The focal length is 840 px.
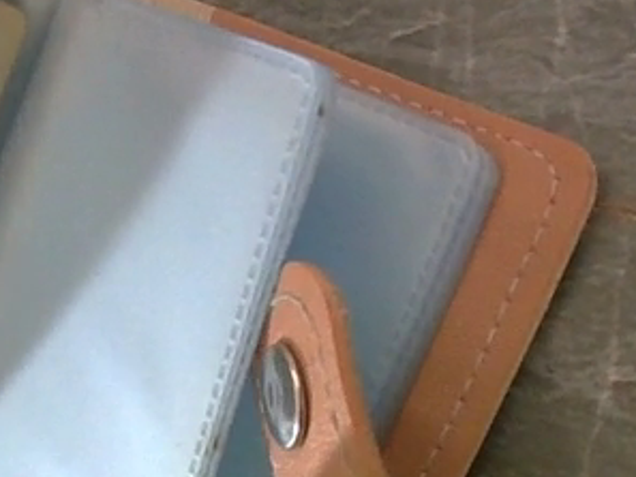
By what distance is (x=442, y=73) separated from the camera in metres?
0.10

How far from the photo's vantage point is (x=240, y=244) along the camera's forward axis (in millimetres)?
82

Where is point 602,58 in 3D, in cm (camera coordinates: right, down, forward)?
(3.2, -2.0, 9.1)

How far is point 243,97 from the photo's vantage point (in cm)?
8.4

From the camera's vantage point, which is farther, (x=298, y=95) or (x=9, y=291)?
(x=9, y=291)

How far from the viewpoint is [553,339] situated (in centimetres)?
9.0

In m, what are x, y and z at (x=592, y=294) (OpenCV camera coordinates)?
(0.030, 0.006, 0.089)

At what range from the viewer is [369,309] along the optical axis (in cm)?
8.6

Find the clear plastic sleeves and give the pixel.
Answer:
[125, 328]

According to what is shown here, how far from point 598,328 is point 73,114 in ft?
0.22

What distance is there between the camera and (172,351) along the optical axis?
0.286 feet

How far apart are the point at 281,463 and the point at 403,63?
5.2 cm

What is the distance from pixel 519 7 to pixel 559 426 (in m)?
0.05

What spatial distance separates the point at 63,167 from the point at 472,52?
0.167ft

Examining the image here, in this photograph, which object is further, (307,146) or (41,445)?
(41,445)

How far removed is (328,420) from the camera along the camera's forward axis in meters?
0.07

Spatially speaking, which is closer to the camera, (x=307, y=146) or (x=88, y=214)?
(x=307, y=146)

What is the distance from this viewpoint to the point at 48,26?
0.364ft
